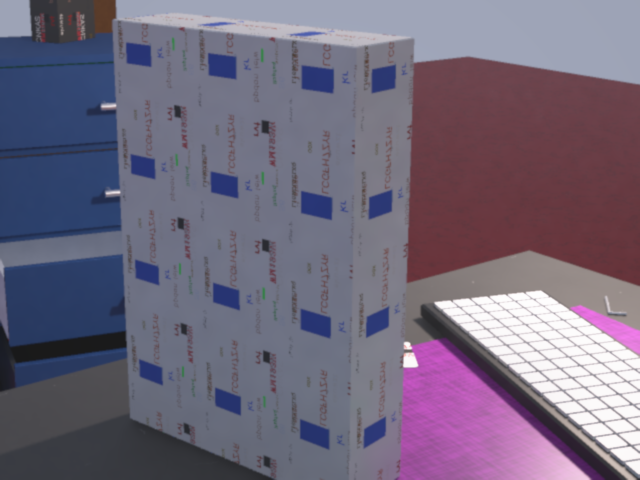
- Depth of the spot at pixel (334,391) from the viewer, in meters?
- approximately 0.717 meters
- From this vantage point, how far off is the spot at pixel (32,121), in meters?
- approximately 1.809 meters
- Quick one: depth of the spot at pixel (173,397), in meters?
- approximately 0.819 meters
- Camera distance of the spot at pixel (140,290), in meters?
- approximately 0.815 meters
- Estimate how far the spot at pixel (293,120) lies from the spot at pixel (32,121) in the physical scene. (in meters)
- approximately 1.211 meters
- what depth is the box @ (266,239) at
(in meters)
- approximately 0.724 meters
